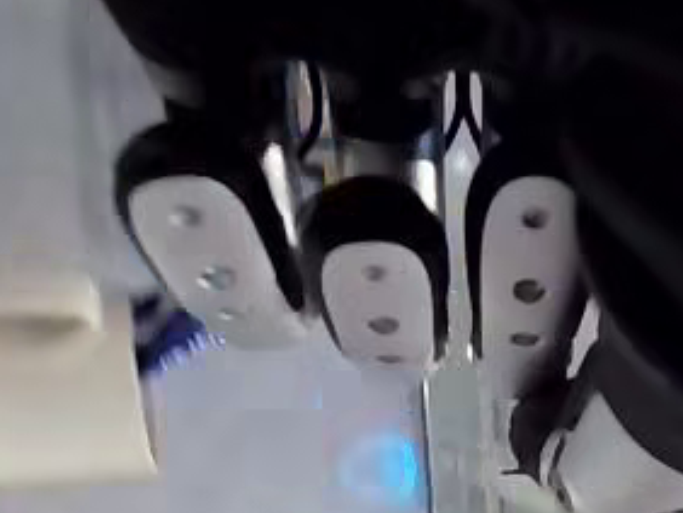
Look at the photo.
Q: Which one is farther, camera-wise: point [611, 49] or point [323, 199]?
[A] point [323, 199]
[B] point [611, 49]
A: A
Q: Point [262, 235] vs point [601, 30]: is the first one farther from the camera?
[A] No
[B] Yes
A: B
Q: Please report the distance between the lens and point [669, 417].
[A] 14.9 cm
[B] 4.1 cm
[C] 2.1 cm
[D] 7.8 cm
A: D
